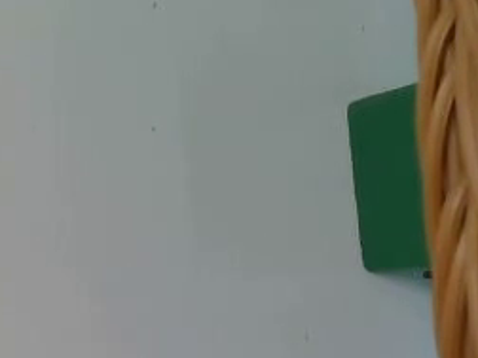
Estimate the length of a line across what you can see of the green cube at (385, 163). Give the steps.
Actual size ≈ 5.3 cm
Edge pixels: (380, 94), (395, 273)
Apparent size = √((395 - 380)² + (273 - 94)²) = 180 px
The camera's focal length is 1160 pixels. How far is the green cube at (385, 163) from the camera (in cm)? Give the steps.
Distance from the camera = focal length · actual size / apparent size = 1160 · 5.3 / 180 = 34.2 cm
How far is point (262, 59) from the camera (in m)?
0.352
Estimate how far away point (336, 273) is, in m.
0.345
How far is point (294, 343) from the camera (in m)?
0.331
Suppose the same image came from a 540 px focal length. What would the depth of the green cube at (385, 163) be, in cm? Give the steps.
Distance from the camera = focal length · actual size / apparent size = 540 · 5.3 / 180 = 15.9 cm
